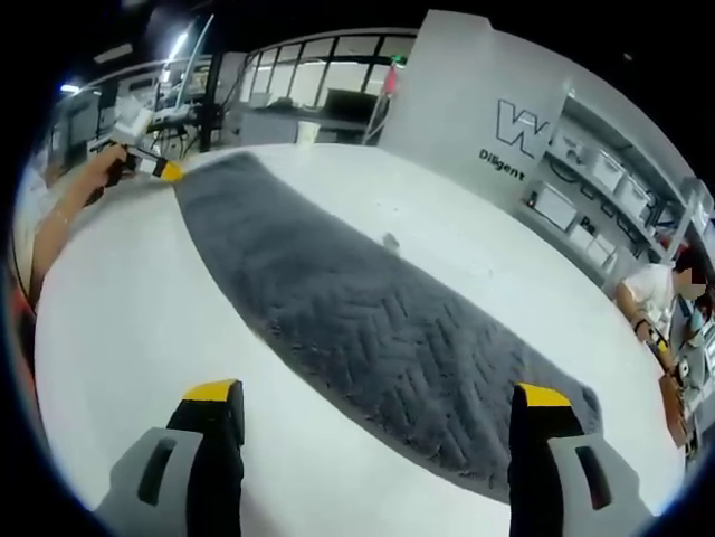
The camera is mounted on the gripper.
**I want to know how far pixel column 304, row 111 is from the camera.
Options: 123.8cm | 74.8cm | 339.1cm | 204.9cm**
204.9cm

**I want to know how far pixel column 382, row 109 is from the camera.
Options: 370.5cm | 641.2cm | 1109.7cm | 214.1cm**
214.1cm

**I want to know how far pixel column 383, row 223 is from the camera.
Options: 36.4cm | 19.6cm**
36.4cm

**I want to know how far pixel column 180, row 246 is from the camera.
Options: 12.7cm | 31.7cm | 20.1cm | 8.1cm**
20.1cm

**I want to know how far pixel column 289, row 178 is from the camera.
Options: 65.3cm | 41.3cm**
41.3cm

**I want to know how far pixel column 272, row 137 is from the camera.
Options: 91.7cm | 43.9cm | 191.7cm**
191.7cm

